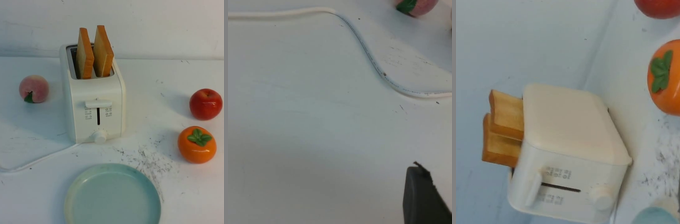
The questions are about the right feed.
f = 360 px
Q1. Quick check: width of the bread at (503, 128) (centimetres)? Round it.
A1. 5 cm

